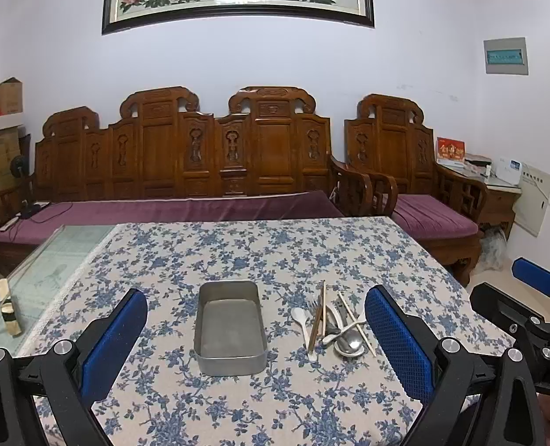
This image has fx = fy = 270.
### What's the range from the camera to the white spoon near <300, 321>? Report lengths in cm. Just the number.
51

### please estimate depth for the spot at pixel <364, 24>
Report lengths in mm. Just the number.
1340

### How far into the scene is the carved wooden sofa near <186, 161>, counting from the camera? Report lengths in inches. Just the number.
59

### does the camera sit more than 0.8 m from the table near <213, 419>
nope

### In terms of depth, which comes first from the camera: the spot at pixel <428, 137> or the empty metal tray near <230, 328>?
empty metal tray near <230, 328>

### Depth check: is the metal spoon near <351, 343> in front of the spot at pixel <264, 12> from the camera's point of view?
yep

